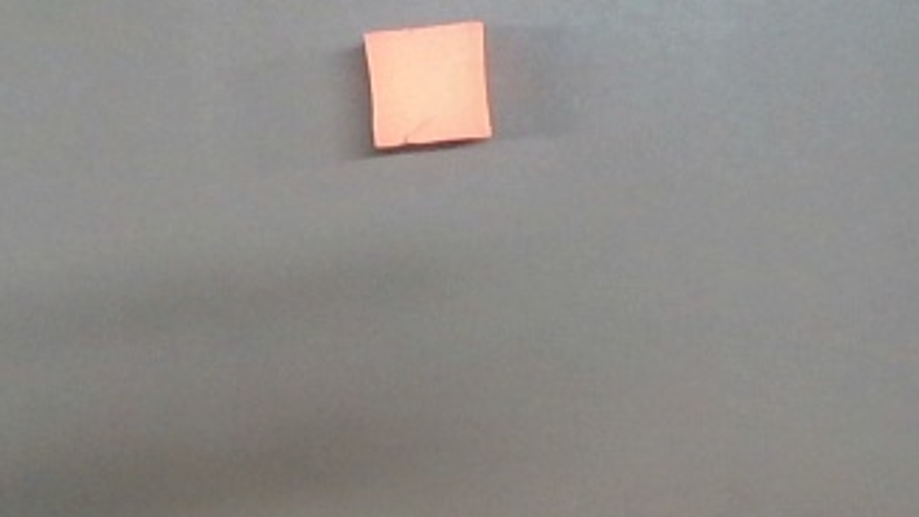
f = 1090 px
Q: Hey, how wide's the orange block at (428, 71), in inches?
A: 2.3in
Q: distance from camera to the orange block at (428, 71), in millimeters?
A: 569mm
